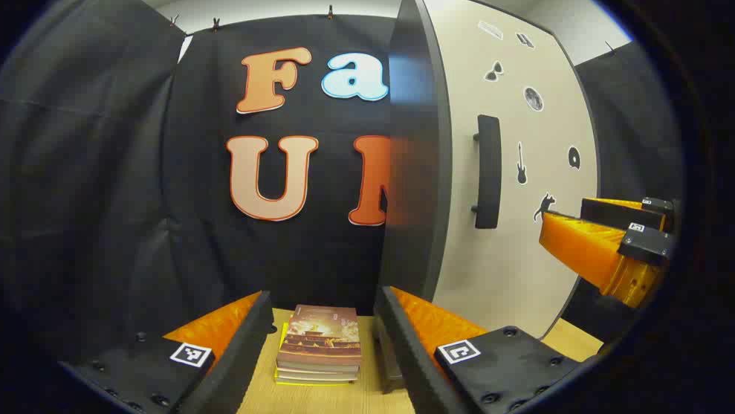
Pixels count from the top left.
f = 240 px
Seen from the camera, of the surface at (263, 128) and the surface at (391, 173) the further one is the surface at (263, 128).
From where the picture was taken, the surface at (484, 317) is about 281 millimetres away.
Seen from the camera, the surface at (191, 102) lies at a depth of 593 millimetres.
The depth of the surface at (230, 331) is 86 millimetres.
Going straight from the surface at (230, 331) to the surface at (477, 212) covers 227 millimetres.
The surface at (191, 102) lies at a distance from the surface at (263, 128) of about 322 millimetres.
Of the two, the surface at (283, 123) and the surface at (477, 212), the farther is the surface at (283, 123).
